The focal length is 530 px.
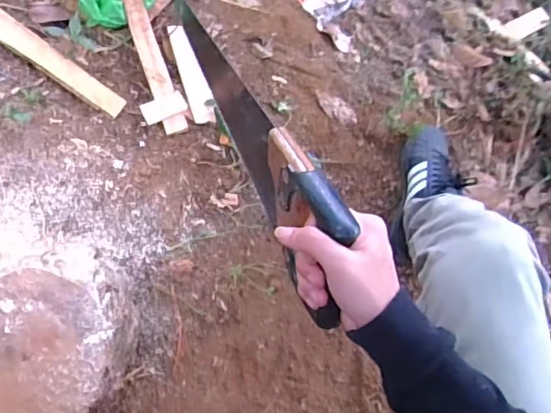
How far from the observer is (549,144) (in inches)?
47.74

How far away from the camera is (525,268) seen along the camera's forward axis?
0.482 m

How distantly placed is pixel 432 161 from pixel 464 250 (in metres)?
0.529

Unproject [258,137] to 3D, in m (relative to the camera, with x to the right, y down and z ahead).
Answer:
(-0.019, -0.072, 0.549)

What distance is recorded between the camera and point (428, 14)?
4.460 feet

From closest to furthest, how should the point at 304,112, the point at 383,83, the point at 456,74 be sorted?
the point at 304,112 < the point at 383,83 < the point at 456,74

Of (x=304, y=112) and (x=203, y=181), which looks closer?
(x=203, y=181)

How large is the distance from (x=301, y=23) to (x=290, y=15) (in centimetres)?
2.9

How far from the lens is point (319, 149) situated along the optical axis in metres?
0.973

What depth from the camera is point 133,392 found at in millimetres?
658

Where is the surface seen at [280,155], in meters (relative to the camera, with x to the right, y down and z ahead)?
(0.004, -0.046, 0.477)

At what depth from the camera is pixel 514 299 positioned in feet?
1.550

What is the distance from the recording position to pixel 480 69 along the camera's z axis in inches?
50.62

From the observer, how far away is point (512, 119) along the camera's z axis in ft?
3.905

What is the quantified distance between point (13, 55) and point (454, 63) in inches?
37.28

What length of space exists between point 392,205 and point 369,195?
0.200 feet

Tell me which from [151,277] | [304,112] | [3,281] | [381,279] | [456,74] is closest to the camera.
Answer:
[381,279]

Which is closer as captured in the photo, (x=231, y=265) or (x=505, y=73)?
(x=231, y=265)

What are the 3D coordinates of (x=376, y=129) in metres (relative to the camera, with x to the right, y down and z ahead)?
(0.194, -0.150, 1.049)

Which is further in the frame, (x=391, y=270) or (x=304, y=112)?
(x=304, y=112)

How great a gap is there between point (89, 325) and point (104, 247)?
0.200 m

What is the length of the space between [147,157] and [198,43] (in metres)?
0.229

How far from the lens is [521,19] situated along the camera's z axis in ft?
4.701
